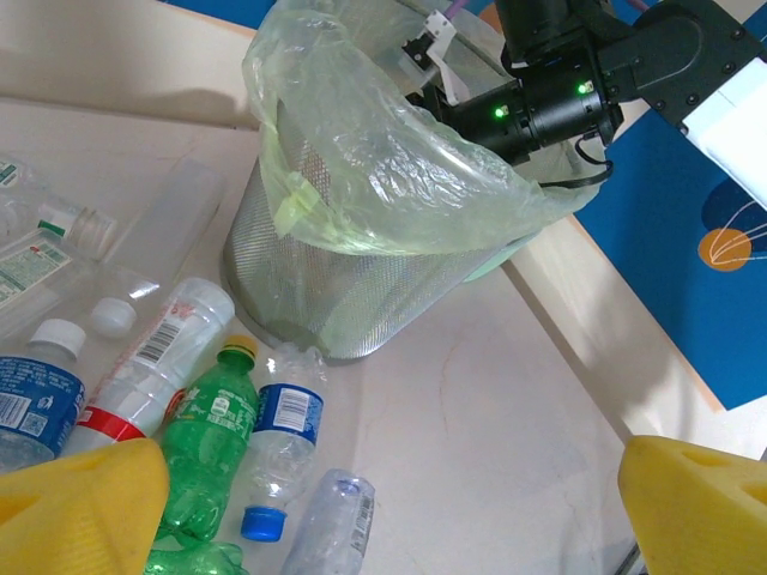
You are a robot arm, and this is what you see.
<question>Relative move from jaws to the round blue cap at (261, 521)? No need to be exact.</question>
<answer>The fingertips need to go 0.09 meters left, 0.23 meters down and 0.16 meters forward.</answer>
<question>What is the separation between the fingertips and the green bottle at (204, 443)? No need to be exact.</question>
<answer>The gap is 0.28 meters.</answer>
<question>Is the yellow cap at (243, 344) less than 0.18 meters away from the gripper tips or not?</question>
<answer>nope</answer>
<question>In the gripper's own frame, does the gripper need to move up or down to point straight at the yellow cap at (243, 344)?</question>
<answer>For pointing at the yellow cap at (243, 344), the required vertical shift in gripper coordinates is down.</answer>
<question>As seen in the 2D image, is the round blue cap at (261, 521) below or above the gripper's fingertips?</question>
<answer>The round blue cap at (261, 521) appears below the gripper's fingertips in the 2D image.</answer>
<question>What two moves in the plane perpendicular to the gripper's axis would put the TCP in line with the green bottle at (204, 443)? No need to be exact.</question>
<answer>Aligning the claw with the green bottle at (204, 443) in the gripper's frame takes 0.13 meters left and 0.17 meters down.</answer>
